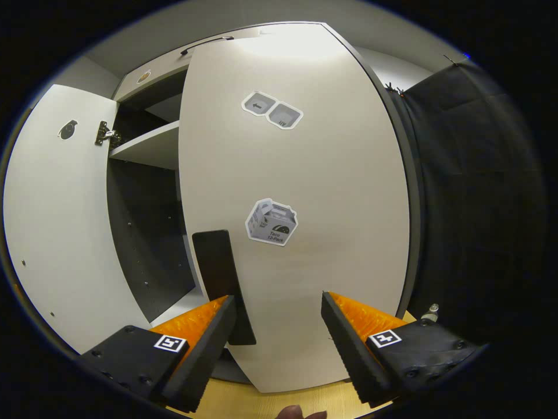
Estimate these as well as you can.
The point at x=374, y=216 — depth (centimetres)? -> 17.8 cm
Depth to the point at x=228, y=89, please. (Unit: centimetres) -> 16.7 cm
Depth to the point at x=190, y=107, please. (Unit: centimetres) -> 16.6 cm
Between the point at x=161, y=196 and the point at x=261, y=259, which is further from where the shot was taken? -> the point at x=161, y=196
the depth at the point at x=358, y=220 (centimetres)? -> 17.8 cm
